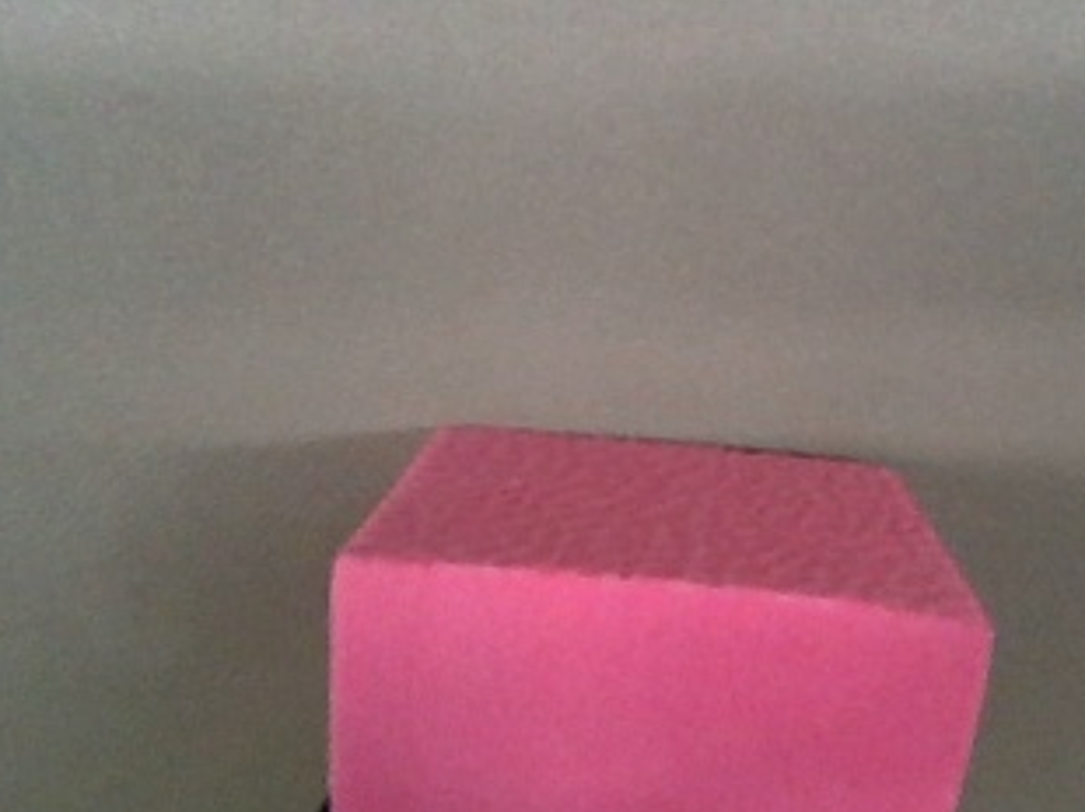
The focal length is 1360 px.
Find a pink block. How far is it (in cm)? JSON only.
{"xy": [659, 684], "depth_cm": 11.7}
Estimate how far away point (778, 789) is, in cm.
12.0
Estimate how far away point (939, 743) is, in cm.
12.1
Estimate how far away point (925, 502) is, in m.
0.18
